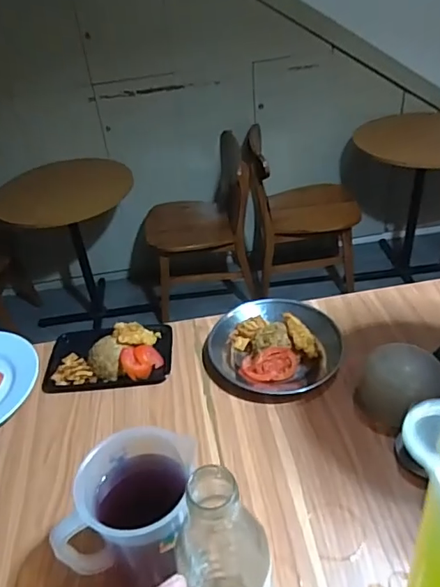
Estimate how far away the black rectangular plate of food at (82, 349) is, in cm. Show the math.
Edge pixels: (47, 364), (172, 354)
Actual size ≈ 21.5 cm
Apparent size = sqrt((172 - 47)^2 + (364 - 354)^2) = 125 px
Focal length ≈ 500 px
Depth = focal length * actual size / apparent size = 500 * 21.5 / 125 = 86.0 cm
